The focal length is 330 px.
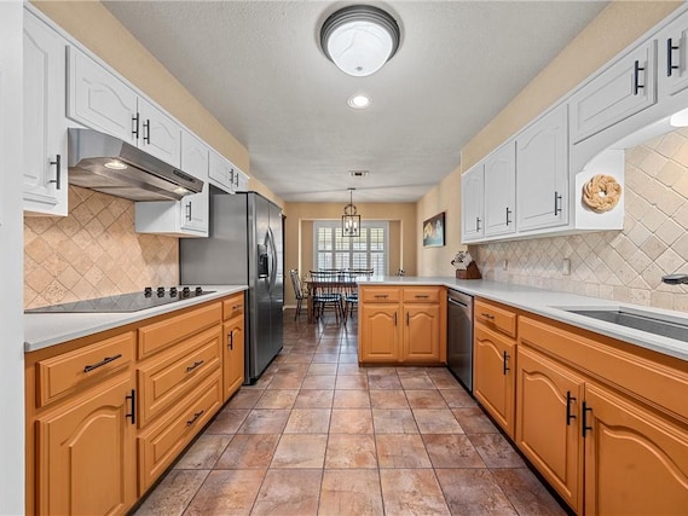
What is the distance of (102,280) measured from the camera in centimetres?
200

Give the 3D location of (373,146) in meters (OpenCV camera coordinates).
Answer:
(0.33, -1.26, 3.72)

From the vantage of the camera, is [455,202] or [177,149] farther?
[455,202]

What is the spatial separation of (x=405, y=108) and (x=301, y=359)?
8.97 ft

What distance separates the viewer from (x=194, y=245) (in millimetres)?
2893

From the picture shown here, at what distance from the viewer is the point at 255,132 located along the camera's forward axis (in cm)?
331

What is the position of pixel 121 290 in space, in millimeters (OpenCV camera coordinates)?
(-1418, 207, 2153)

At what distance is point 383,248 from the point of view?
7.77m

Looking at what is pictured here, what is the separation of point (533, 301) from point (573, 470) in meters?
0.78

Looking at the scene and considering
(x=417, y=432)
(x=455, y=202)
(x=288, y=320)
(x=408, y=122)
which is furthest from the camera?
(x=288, y=320)

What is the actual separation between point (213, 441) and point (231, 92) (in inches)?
95.4

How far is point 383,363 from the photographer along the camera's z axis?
338 centimetres

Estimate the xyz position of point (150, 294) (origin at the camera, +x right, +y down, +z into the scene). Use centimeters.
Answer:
(-122, 23, 212)

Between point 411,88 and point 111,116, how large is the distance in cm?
191

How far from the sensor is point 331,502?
1.50 metres

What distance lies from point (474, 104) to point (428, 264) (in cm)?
386

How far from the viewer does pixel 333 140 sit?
354 cm

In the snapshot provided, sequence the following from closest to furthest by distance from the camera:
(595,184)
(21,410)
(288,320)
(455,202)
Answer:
(21,410) → (595,184) → (455,202) → (288,320)

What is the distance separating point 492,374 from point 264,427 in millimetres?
1545

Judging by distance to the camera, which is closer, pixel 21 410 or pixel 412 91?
pixel 21 410

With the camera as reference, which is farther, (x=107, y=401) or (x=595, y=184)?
(x=595, y=184)

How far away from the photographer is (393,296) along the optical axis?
3.32m

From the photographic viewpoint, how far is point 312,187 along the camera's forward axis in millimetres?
5845
